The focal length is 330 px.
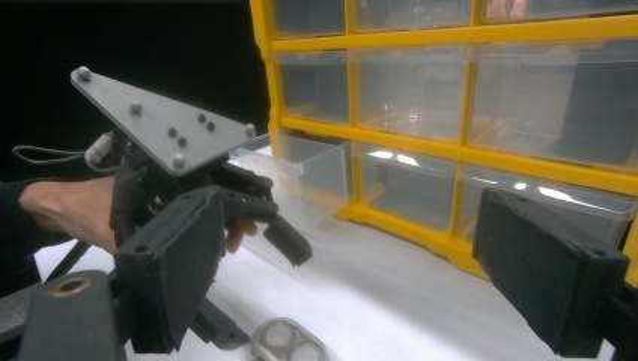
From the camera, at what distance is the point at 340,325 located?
0.876 feet

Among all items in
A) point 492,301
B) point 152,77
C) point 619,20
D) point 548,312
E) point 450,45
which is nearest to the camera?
point 548,312

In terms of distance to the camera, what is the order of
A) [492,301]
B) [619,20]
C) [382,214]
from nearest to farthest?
[619,20] → [492,301] → [382,214]

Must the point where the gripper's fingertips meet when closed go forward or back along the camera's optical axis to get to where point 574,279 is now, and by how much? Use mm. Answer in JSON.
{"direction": "back", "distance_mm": 46}

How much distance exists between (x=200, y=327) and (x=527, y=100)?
27.0 cm

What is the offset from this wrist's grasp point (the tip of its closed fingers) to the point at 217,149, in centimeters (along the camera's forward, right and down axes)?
(6.7, -6.4, -2.3)

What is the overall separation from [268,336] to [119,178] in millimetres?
151

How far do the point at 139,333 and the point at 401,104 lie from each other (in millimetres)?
298

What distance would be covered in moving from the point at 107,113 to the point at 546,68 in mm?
274

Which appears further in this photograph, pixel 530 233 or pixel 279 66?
pixel 279 66

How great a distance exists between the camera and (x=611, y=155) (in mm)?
215

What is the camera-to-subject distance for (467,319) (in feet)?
0.863

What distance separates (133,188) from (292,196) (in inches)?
6.81

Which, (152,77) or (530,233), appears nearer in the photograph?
(530,233)

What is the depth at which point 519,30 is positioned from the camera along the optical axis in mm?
218

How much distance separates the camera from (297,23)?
0.367 m

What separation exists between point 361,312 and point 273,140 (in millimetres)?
259

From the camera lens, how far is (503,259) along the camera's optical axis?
8.9cm

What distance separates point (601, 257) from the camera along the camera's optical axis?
0.210 ft

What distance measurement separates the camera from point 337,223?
409 millimetres

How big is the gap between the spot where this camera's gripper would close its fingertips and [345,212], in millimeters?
294

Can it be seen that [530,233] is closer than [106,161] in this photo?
Yes

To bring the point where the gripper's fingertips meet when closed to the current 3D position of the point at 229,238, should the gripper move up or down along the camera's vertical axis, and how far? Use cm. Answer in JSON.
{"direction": "down", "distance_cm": 3.9}

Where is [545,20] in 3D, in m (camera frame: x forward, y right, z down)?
(0.216, 0.151, -0.107)

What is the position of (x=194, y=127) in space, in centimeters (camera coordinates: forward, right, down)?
(17.8, -6.7, -2.9)

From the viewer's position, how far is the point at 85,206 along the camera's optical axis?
22.2 centimetres

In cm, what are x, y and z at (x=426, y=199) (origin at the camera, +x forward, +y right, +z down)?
(33.5, 11.1, 1.9)
